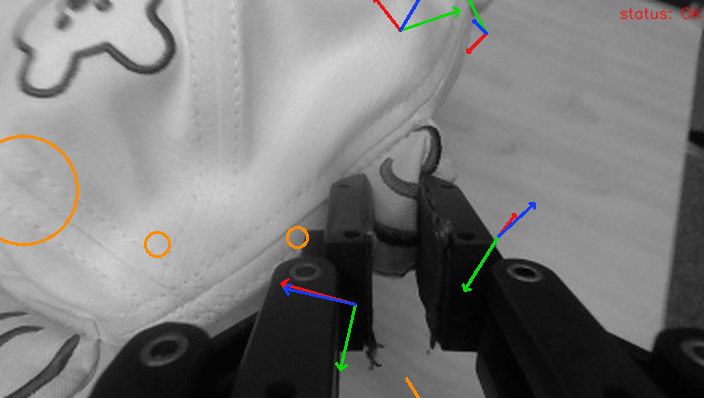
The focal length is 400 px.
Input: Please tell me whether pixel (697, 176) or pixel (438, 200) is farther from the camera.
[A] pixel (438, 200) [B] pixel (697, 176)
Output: B
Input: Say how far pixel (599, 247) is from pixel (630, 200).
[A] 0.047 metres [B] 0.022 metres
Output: A
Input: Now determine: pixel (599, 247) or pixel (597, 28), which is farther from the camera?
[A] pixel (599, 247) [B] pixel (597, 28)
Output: B
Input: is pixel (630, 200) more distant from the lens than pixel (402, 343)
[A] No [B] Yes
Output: B
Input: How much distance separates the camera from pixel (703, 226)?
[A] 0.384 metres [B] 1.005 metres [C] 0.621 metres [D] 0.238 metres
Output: B
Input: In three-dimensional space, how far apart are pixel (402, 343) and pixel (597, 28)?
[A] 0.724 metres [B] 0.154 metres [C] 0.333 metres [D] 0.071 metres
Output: C
